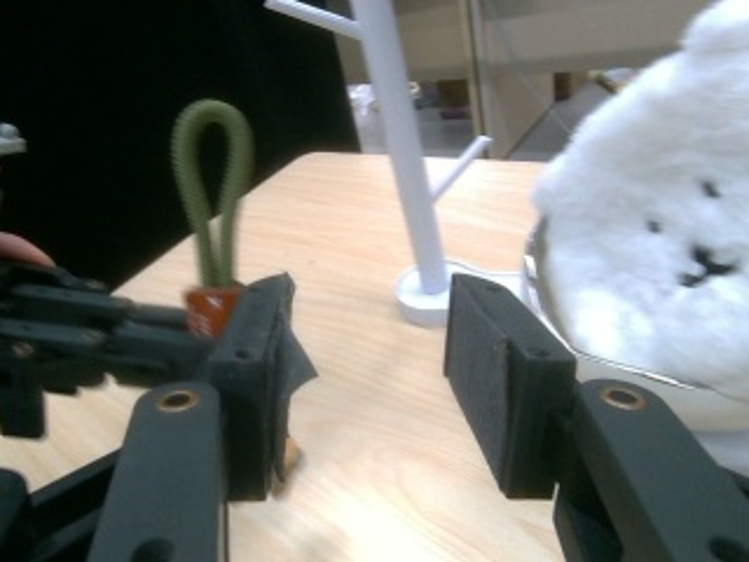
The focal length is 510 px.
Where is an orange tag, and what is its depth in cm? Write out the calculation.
Location: (209, 300)
Endpoints: (214, 289), (214, 336)
Apparent size = 336 - 289 = 47 px
Actual size ~ 1.8 cm
Depth = focal length * actual size / apparent size = 510 * 1.8 / 47 = 19.5 cm
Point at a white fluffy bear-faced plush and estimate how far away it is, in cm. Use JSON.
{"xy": [677, 193], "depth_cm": 19.7}
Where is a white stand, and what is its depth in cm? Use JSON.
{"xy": [422, 286], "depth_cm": 36.1}
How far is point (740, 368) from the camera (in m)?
0.169
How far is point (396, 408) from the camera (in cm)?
30.7
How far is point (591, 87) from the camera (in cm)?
215.9
